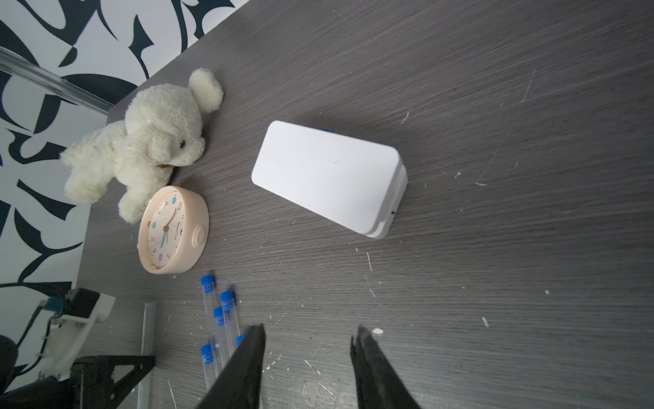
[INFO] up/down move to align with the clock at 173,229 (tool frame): Down: 8.9 centimeters.
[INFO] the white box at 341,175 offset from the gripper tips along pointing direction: 11.7 centimeters.
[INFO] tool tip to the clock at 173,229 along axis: 22.0 centimeters.
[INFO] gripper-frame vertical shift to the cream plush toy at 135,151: Up: 1.5 centimeters.
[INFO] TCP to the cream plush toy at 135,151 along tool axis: 23.1 centimeters.
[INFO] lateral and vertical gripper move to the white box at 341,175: Right: 2.0 centimeters / up: 2.5 centimeters.
